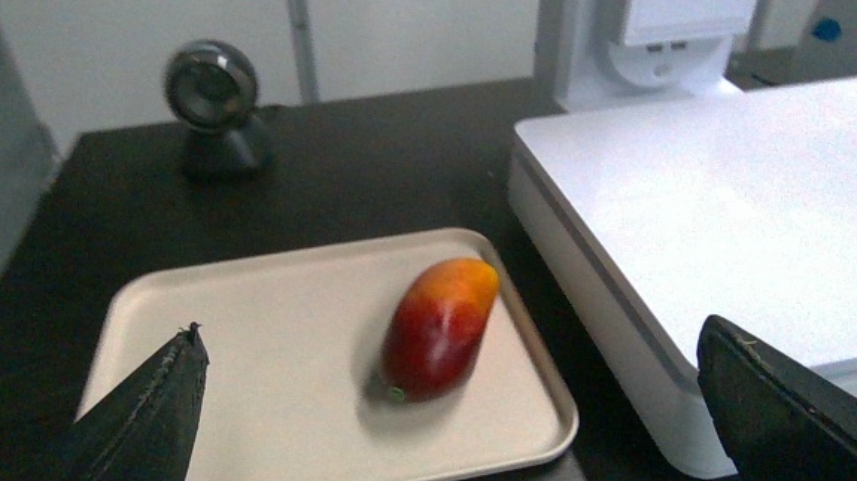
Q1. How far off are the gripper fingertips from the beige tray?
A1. 31.8 centimeters.

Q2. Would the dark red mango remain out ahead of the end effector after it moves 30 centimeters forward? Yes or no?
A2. No.

